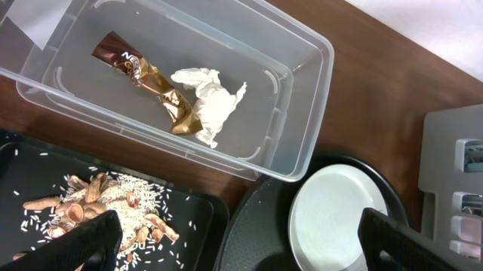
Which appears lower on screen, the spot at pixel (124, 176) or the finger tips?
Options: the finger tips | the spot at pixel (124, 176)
the finger tips
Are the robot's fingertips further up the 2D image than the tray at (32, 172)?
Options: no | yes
no
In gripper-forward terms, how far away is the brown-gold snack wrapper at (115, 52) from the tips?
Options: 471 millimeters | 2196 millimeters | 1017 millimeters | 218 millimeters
218 millimeters
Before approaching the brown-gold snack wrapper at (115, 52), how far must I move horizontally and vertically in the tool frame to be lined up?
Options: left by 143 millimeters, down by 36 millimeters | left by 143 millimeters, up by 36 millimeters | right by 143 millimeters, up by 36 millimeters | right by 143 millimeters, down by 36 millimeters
left by 143 millimeters, up by 36 millimeters
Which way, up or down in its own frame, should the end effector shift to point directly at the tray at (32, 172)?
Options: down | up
down
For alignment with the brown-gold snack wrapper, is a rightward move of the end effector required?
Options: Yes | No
No
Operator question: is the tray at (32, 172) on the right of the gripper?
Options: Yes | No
No
